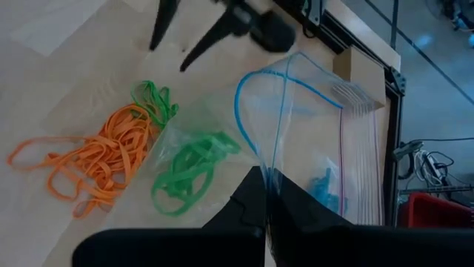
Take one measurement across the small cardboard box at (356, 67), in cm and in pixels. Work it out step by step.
True span: about 12.7 cm
Endpoints: (341, 53), (384, 92)
Span in pixels = sqrt((384 - 341)^2 + (92 - 53)^2) = 58 px
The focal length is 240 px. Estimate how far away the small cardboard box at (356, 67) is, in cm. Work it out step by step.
Depth = focal length * true span / span in pixels = 240 * 12.7 / 58 = 52.6 cm
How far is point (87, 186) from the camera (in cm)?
26.2
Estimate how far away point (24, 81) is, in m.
0.269
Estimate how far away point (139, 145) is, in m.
0.287
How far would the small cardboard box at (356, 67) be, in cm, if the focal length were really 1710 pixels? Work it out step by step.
Depth = focal length * true span / span in pixels = 1710 * 12.7 / 58 = 374.4 cm
